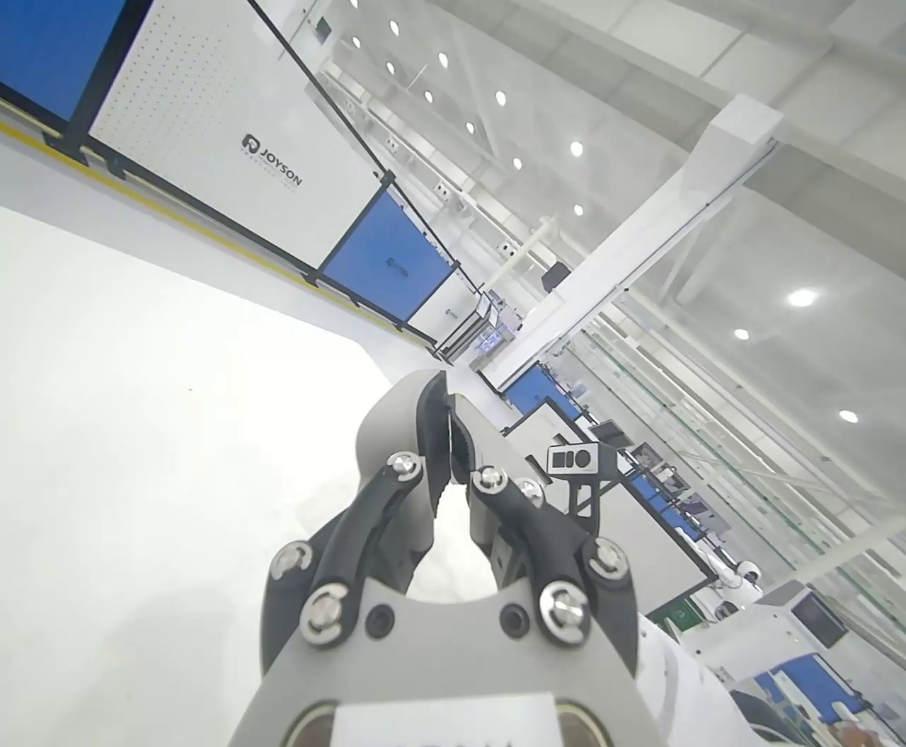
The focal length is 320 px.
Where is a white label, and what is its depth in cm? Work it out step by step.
Position in the image: (498, 719)
Edges: (334, 720), (557, 720)
Size in pixels = 557 − 334 = 223 px
Actual size ≈ 3.6 cm
Depth = focal length × actual size ÷ size in pixels = 320 × 3.6 ÷ 223 = 5.2 cm
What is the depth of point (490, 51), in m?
3.568
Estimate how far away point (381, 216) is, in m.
2.374
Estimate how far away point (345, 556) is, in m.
0.069
